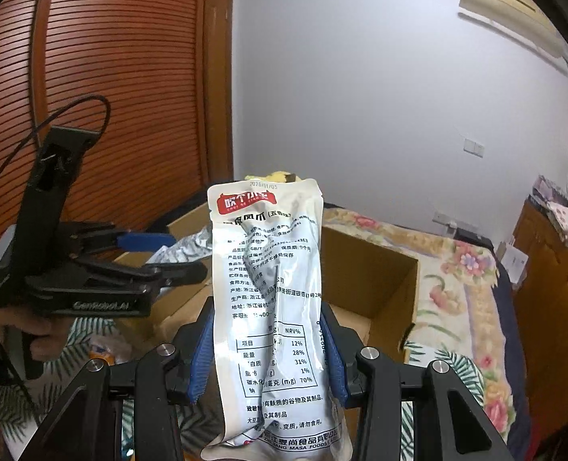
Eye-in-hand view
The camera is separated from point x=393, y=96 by 141.7 centimetres.
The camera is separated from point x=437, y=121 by 136.1 centimetres.
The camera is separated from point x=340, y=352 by 7.7 centimetres.
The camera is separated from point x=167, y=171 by 92.4 centimetres.
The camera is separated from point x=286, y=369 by 8.4 centimetres.
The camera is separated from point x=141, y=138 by 75.2 centimetres.
